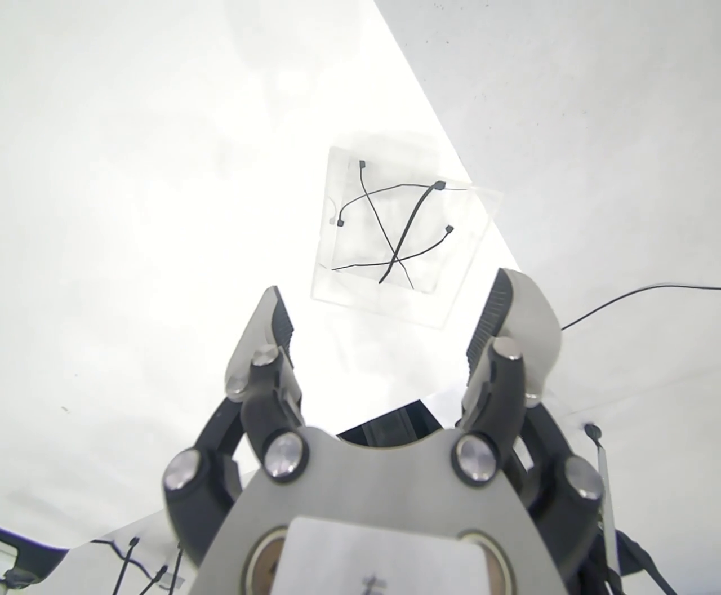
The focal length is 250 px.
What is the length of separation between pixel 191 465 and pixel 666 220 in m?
1.285

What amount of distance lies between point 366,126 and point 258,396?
159 mm

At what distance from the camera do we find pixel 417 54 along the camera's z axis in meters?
0.716

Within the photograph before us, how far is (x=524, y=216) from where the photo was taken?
871 mm

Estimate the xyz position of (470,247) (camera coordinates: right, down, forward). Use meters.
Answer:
(0.066, -0.023, 0.187)

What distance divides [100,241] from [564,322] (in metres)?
1.285

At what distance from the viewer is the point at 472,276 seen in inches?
7.73

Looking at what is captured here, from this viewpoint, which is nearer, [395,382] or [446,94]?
[395,382]

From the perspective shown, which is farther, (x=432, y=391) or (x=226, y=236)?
(x=432, y=391)

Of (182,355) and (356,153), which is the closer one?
(356,153)

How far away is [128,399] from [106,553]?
3.520 meters

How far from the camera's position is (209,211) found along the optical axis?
0.189 meters

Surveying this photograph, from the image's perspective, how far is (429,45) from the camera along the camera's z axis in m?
0.707

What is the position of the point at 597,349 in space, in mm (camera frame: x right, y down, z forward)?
(892, 292, 1041)

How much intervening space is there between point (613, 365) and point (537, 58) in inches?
46.60

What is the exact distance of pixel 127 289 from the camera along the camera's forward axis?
0.224m

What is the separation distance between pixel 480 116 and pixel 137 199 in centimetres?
86.9

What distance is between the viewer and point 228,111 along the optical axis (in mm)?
160

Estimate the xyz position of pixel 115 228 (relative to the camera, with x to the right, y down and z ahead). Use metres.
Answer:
(-0.212, -0.040, 0.200)

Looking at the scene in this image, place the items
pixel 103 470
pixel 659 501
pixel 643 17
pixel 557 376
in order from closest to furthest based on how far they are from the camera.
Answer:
1. pixel 103 470
2. pixel 643 17
3. pixel 557 376
4. pixel 659 501

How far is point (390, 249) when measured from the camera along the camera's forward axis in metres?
0.192

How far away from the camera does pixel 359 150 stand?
165 millimetres

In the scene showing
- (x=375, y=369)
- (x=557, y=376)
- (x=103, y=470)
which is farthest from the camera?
(x=557, y=376)
